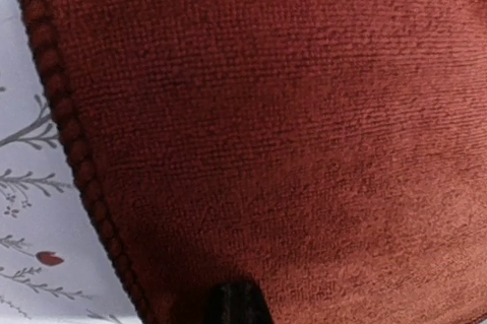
Horizontally speaking, is the red cloth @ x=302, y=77 right of the tool tip? Yes or no? yes
What's the approach distance from the fingertips to the red cloth, in meters? Use a full sentence. Ignoring sideways offset, the red cloth is ahead of the fingertips along the gripper's pointing direction by 0.005 m.
In the wrist image, what vertical offset does the red cloth have from the end effector's pointing axis, in meters? Use a full sentence. The vertical component of the red cloth's offset from the gripper axis, in the wrist image, is 0.065 m up.
